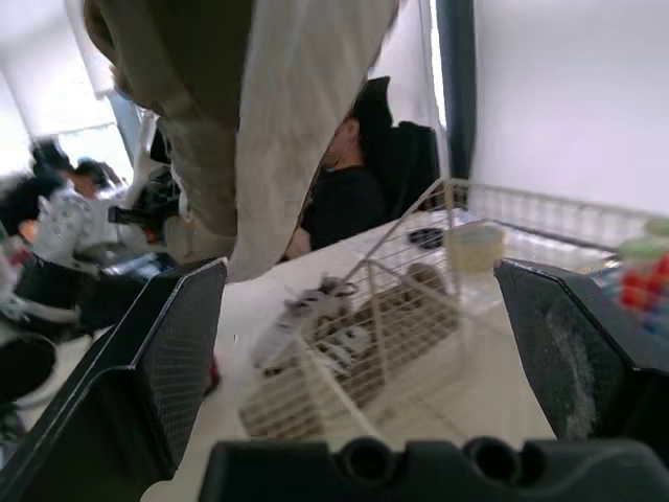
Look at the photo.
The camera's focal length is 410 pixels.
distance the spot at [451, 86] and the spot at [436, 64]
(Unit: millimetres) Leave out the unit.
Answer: 69
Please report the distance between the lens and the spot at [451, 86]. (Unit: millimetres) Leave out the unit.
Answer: 1044
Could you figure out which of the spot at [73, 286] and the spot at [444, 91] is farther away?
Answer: spot at [444, 91]
